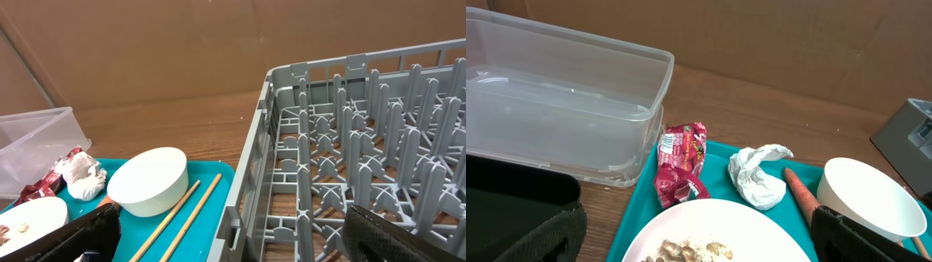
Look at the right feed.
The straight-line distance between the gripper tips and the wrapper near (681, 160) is 209 mm.
